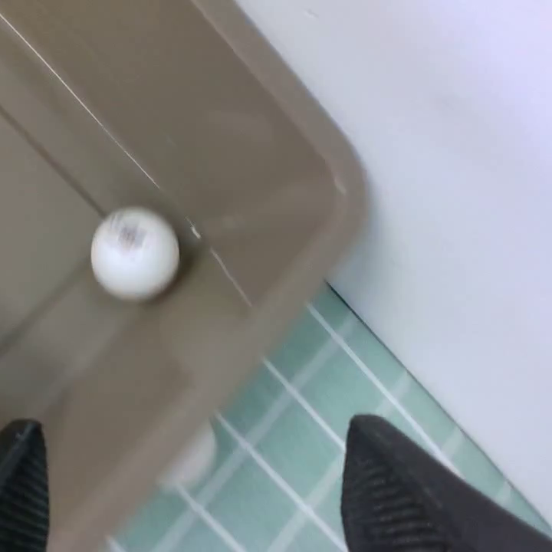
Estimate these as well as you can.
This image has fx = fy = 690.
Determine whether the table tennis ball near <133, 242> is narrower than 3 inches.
Yes
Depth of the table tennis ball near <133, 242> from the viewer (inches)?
12.5
